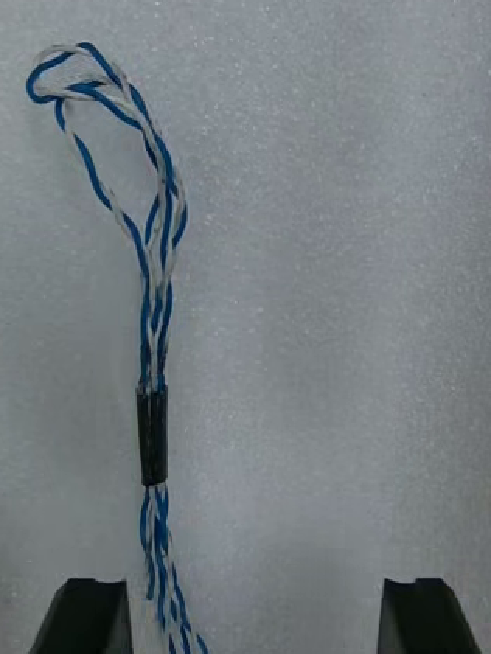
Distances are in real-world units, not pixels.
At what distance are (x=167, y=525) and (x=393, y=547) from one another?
0.053 meters

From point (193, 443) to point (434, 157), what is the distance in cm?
7.6

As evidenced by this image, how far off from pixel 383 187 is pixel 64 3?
0.067 metres

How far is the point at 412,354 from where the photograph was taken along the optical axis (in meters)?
0.130

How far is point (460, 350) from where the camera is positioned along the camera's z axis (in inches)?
5.17

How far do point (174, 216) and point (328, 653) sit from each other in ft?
0.362

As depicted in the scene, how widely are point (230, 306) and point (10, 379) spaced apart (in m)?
0.046

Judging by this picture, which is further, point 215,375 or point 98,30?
point 215,375

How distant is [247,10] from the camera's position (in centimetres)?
10.7

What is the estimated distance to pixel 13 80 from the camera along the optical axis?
4.21 inches

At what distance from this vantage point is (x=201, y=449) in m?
0.131

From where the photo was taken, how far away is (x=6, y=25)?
10.4 centimetres

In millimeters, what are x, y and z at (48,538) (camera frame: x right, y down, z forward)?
(-42, 45, 133)

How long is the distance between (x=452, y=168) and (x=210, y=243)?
0.165ft

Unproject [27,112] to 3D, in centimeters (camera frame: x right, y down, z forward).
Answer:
(-3.9, -3.8, 10.9)

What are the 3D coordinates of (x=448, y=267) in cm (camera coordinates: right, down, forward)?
(4.2, -1.2, 12.6)

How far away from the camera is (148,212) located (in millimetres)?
116

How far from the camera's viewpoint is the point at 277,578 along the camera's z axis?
0.142m

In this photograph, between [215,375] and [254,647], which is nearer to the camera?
[215,375]

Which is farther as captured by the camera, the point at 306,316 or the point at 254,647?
the point at 254,647

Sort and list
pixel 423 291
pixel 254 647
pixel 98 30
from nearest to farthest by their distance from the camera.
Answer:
pixel 98 30, pixel 423 291, pixel 254 647

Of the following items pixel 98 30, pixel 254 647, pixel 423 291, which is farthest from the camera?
pixel 254 647

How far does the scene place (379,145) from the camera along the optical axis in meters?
0.117
